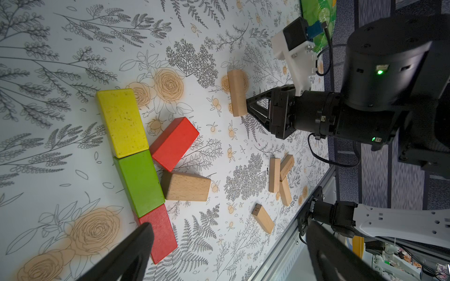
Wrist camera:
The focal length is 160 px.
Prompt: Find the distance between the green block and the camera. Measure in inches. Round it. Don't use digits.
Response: six inches

